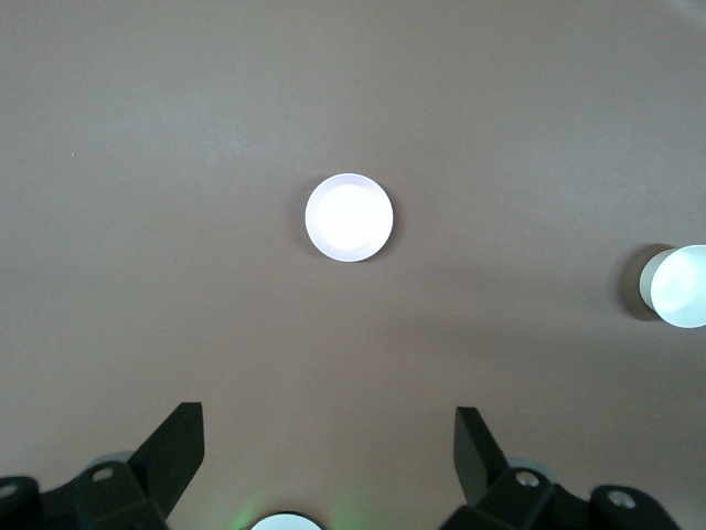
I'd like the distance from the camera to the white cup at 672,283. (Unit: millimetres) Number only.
602

